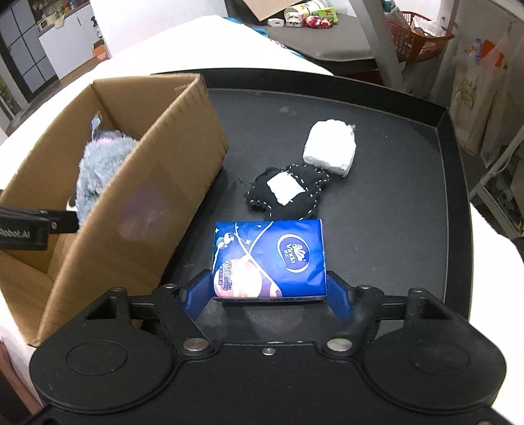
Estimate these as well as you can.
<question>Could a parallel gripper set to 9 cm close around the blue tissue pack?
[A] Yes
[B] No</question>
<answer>[A]</answer>
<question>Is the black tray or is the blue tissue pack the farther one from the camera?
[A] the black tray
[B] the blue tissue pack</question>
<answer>[A]</answer>
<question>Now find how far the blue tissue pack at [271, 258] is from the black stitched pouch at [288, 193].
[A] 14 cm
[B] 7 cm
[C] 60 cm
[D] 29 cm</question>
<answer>[B]</answer>
